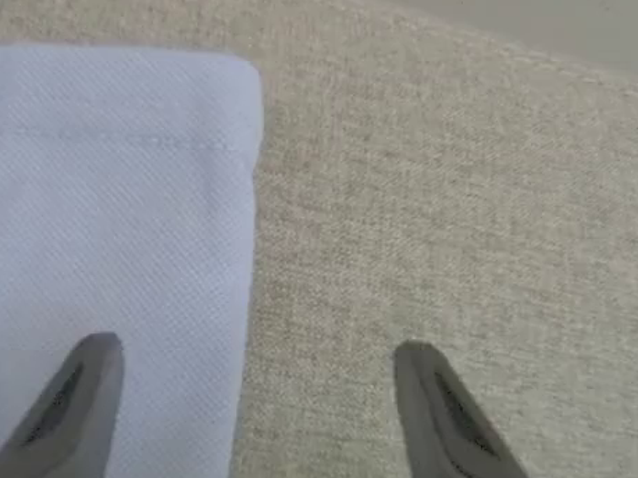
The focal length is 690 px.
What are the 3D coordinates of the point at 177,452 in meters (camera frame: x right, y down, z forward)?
(-0.025, 0.038, 0.117)

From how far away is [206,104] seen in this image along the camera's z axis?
0.14 m

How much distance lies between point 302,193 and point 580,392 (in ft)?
0.23

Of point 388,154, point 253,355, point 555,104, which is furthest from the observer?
point 555,104

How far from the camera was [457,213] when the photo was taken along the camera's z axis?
0.15 metres

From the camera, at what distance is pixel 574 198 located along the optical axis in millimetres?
166

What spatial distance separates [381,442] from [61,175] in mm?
80

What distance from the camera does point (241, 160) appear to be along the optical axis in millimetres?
139

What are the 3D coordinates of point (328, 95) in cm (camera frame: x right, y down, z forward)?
(0.2, -3.1, 15.4)

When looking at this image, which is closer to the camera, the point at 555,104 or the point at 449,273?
the point at 449,273

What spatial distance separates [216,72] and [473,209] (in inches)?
2.46

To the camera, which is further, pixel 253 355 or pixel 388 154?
pixel 388 154

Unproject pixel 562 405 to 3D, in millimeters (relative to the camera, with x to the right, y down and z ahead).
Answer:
(50, 35, 147)

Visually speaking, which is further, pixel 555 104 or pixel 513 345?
pixel 555 104

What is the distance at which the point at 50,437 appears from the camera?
8.1cm

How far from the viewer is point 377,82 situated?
0.16 metres

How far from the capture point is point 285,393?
0.13m

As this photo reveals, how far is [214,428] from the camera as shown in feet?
0.40

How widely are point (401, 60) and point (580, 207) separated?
53 mm

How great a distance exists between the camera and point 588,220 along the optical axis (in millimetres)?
165

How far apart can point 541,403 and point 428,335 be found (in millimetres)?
28

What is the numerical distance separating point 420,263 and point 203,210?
0.152ft

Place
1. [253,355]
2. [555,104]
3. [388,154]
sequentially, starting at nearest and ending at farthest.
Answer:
[253,355], [388,154], [555,104]
